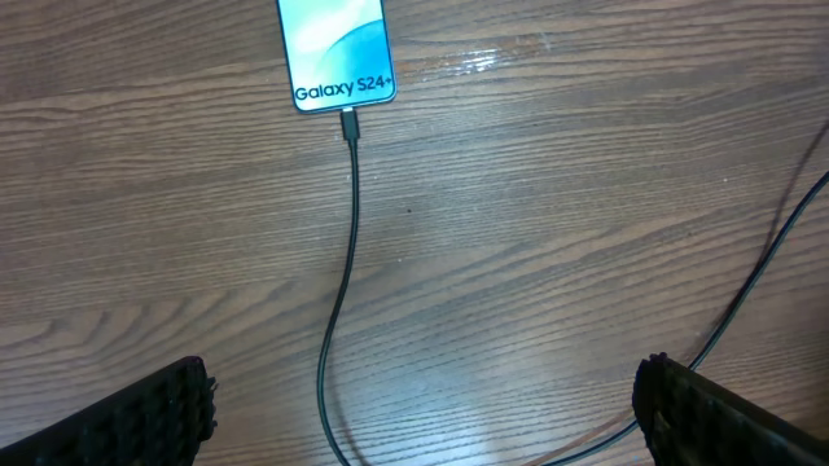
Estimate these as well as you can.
### How far is the phone from my fingertips?
274 millimetres

